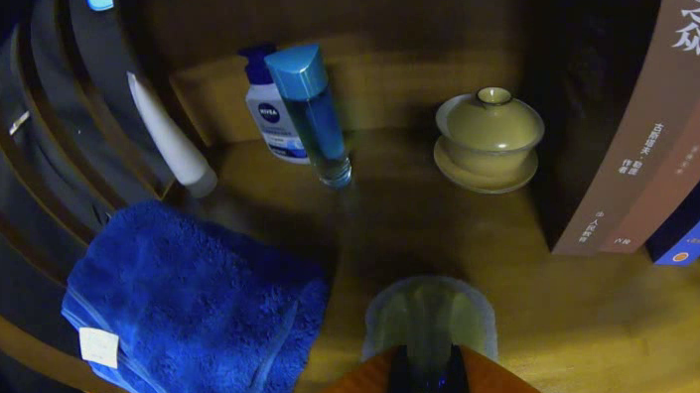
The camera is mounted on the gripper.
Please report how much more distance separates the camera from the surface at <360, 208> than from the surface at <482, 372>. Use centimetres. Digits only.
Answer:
16.8
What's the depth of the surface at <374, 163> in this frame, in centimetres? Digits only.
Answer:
29.2
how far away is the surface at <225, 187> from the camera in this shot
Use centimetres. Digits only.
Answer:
31.8
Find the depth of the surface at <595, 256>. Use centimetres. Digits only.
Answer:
18.0
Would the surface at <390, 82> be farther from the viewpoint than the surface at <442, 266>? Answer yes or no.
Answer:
yes
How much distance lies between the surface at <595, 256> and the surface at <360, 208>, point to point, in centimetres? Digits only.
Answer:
18.6
